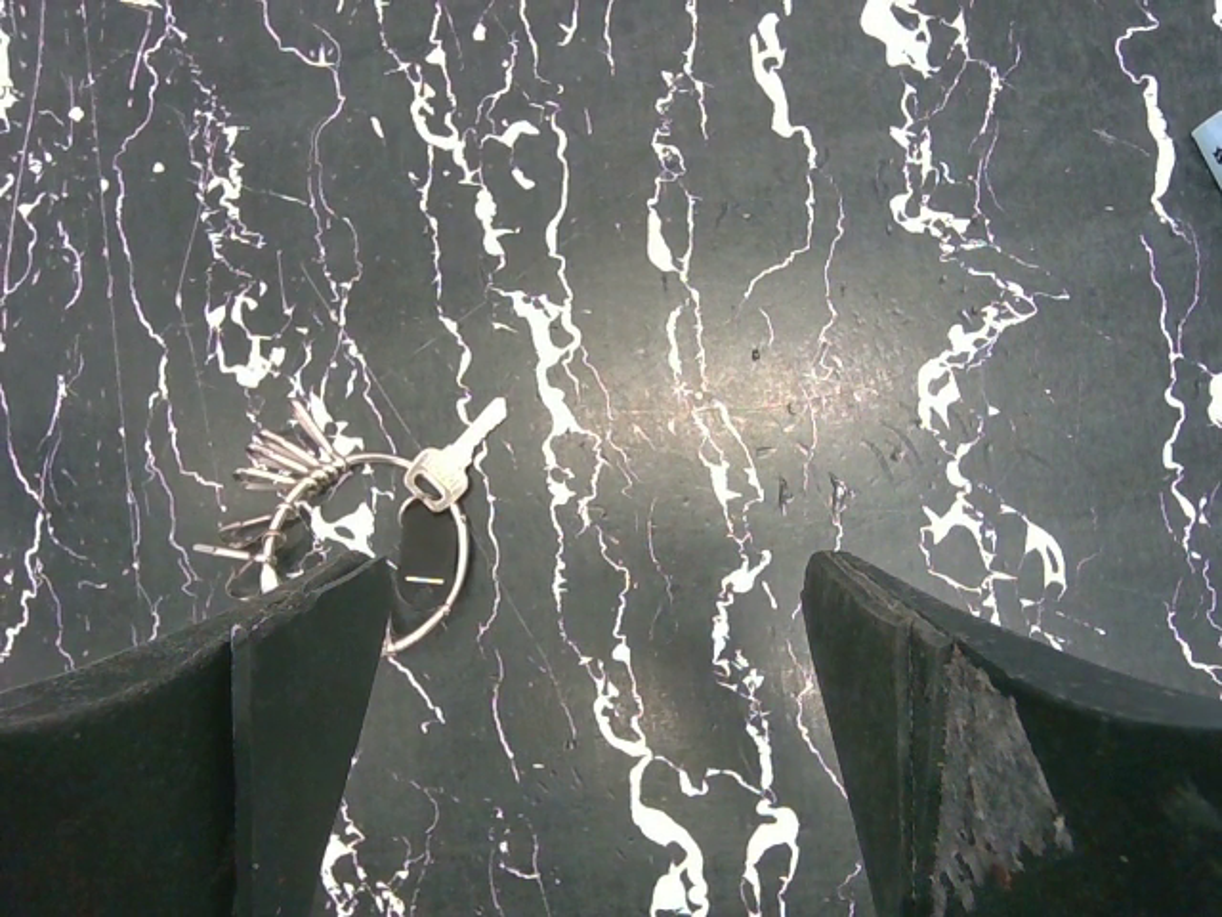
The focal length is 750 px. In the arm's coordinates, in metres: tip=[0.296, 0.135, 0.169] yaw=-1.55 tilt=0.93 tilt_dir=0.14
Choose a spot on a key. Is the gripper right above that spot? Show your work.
Key: at (434, 476)
Going straight down, the gripper lands at: (645, 524)
Gap right in the picture ≈ -0.086 m
Gap up in the picture ≈ 0.019 m
Picture right, in the arm's axes = (cos(yaw), sin(yaw)) = (cos(-1.55), sin(-1.55)) = (0.021, -1.000)
Picture up, in the arm's axes = (-sin(yaw), cos(yaw)) = (1.000, 0.021)
Move = gap right × picture right + gap up × picture up = -0.086 × (0.021, -1.000) + 0.019 × (1.000, 0.021) = (0.017, 0.086) m
Goal = tip + move = (0.296, 0.135) + (0.017, 0.086) = (0.313, 0.221) m
Length of the move = √(0.017² + 0.086²) = 0.088 m
Lined up (within 0.02 m)? 0.088 ≥ 0.02, so no
